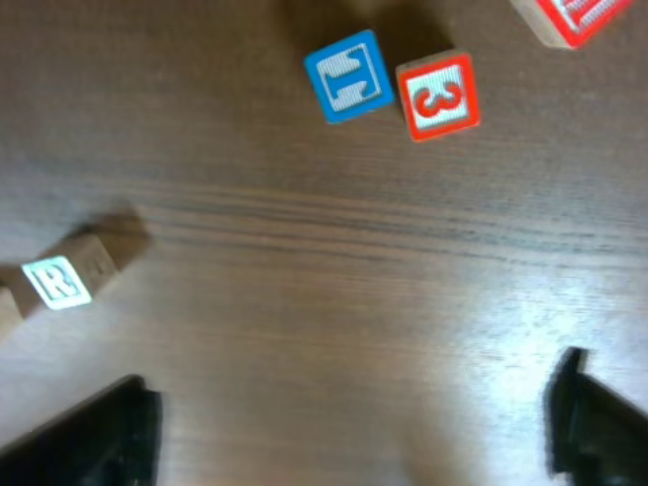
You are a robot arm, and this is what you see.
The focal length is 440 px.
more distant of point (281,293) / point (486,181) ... point (281,293)
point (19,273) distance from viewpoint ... 29 cm
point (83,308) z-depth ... 29 cm
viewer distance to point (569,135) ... 21 cm
